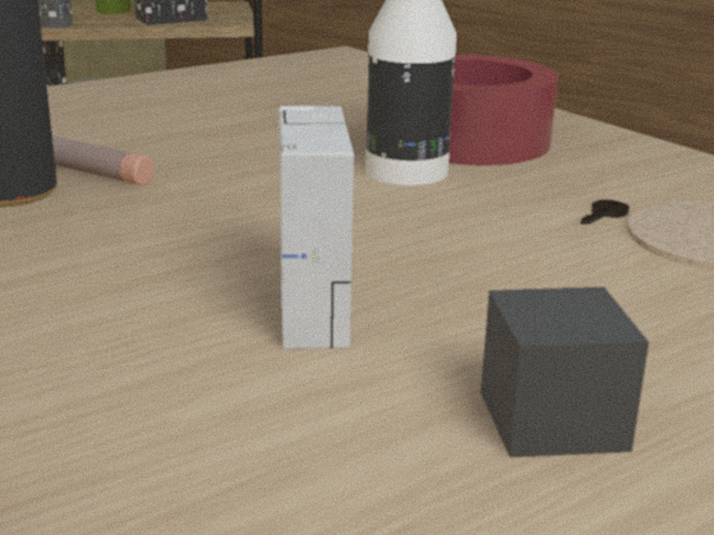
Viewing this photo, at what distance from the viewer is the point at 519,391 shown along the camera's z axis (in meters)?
0.341

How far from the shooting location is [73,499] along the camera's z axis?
1.062 ft

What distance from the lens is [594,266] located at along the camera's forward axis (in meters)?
0.506

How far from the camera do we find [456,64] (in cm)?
71.4

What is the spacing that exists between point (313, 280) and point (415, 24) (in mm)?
229

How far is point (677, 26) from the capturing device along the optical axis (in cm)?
265.8

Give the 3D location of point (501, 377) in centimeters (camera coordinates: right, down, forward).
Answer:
(5.1, 3.9, 36.0)

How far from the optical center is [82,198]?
580 mm

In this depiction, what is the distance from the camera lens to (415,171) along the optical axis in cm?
60.9

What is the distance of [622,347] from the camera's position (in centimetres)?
33.9

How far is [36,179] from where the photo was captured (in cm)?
56.4

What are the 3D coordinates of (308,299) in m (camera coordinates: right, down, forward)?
(-0.020, 0.013, 0.410)

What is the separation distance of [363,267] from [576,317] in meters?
0.162

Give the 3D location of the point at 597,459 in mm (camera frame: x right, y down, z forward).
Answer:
(83, 66, 353)
